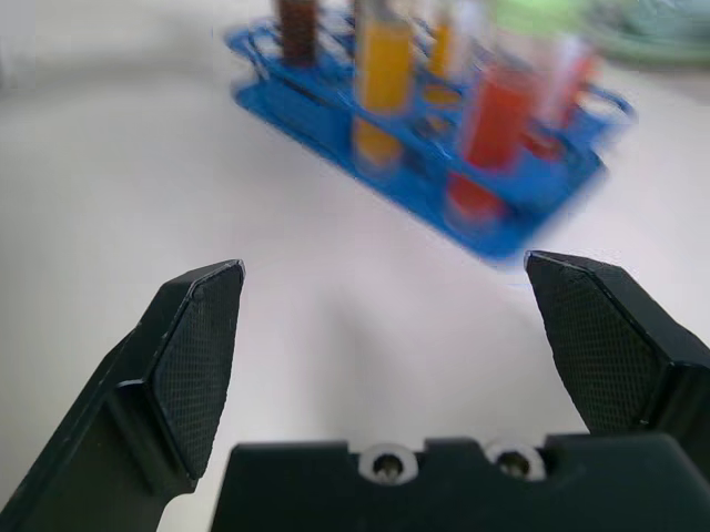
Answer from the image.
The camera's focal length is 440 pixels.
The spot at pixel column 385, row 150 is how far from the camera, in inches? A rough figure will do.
10 inches.
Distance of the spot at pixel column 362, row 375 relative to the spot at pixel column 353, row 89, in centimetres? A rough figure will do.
16 centimetres.
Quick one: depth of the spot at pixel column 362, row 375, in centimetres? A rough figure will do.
17 centimetres.
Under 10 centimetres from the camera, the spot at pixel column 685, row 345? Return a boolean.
True
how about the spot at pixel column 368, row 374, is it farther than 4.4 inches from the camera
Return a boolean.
True
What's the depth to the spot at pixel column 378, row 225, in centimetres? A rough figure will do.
24 centimetres.
